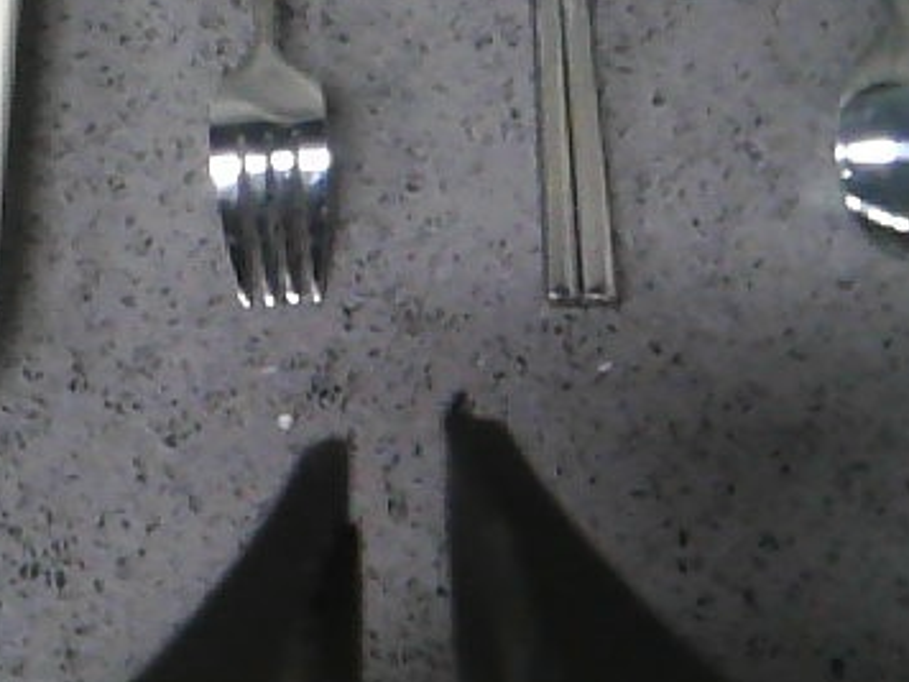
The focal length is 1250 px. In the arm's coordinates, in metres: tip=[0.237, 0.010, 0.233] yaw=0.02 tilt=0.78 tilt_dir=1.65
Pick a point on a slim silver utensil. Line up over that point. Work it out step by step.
Slim silver utensil: pixel (269, 113)
Going straight down, the gripper lands at: (456, 633)
Gap right in the image ≈ -0.034 m
Gap up in the image ≈ 0.100 m
Image right, in the arm's axes = (cos(yaw), sin(yaw)) = (cos(0.02), sin(0.02)) = (1.000, 0.020)
Image up, in the arm's axes = (-sin(yaw), cos(yaw)) = (-0.020, 1.000)
Move = gap right × image right + gap up × image up = -0.034 × (1.000, 0.020) + 0.100 × (-0.020, 1.000) = (-0.036, 0.099) m
Target = tip + move = (0.237, 0.010) + (-0.036, 0.099) = (0.201, 0.109) m
Length of the move = √((-0.036)² + 0.099²) = 0.105 m
Lined up already (within 0.02 m)? 0.105 ≥ 0.02, so no
